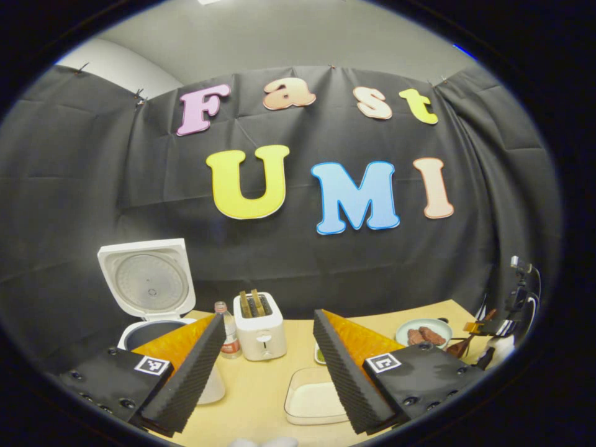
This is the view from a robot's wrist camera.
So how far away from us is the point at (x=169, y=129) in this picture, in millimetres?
767
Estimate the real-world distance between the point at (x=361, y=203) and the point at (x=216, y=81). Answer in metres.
1.064
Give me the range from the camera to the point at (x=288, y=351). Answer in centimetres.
51.7
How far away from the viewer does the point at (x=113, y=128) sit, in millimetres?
586
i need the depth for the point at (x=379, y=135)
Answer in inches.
30.7
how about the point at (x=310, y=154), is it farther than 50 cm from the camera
Yes.
